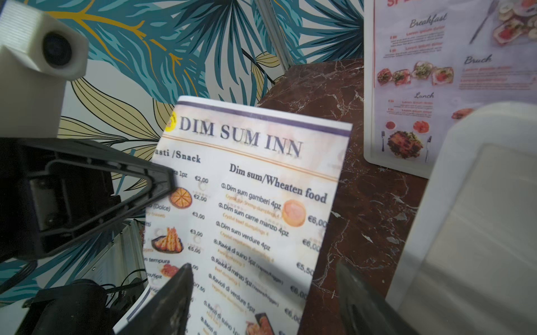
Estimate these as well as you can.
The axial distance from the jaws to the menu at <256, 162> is 0.043 meters.
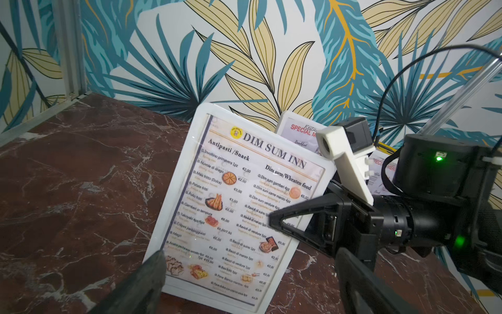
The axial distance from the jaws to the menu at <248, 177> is 0.105 meters.
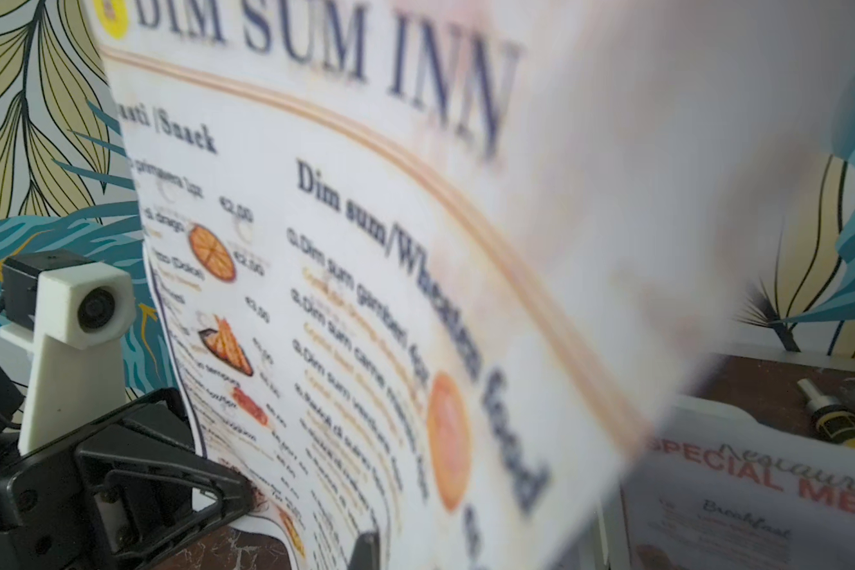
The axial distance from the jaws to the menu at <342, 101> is 0.011 meters.
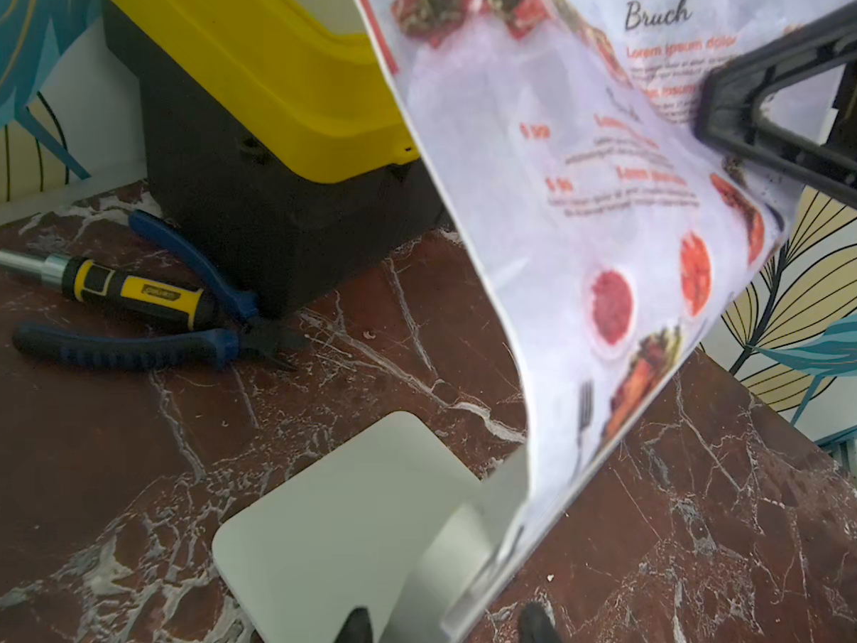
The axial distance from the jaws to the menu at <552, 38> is 0.059 meters.
